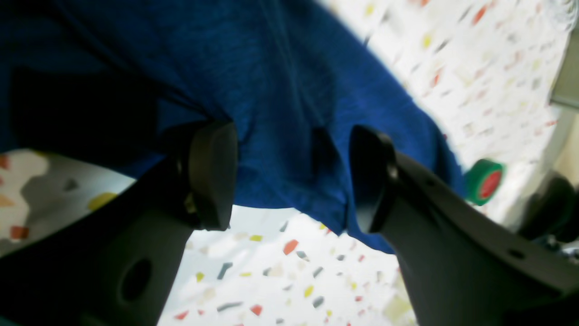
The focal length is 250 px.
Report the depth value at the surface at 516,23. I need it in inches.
About 8.6in
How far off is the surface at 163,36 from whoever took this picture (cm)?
About 9.1cm
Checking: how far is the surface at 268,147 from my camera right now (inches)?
About 5.0in
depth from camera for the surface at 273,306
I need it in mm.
About 203mm
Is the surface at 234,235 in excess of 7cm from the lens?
Yes
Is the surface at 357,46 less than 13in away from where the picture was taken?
Yes
